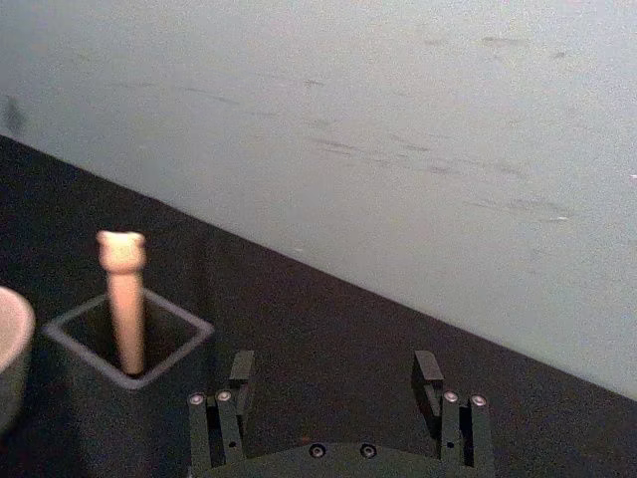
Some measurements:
(1) Give me the depth of point 449,38.
Solution: Estimated at 13.8 in.
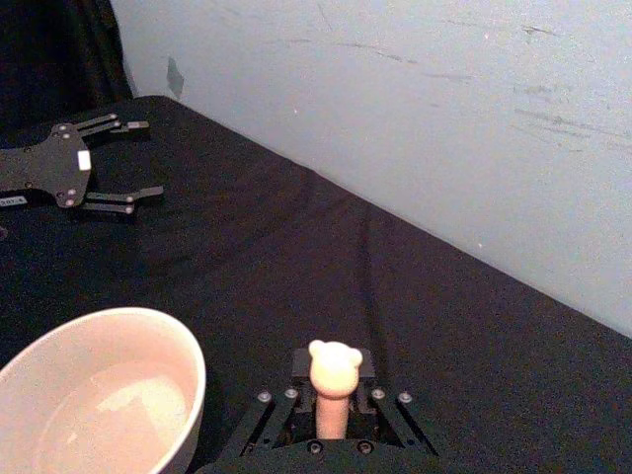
(2) Give me the depth of the stirring spoon seen at 333,380.
Solution: Estimated at 5.3 in.
